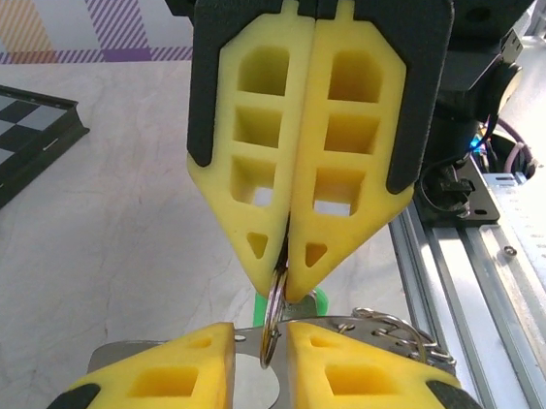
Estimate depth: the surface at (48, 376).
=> It's roughly 26.7 cm from the lens.
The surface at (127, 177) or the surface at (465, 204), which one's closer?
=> Pretty sure it's the surface at (465, 204).
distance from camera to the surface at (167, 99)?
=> Close to 51.7 cm.
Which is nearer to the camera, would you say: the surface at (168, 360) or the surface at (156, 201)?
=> The surface at (168, 360) is closer to the camera.
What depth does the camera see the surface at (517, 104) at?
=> Its depth is about 49.8 cm.
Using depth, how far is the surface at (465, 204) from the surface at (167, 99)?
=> About 38.9 cm.
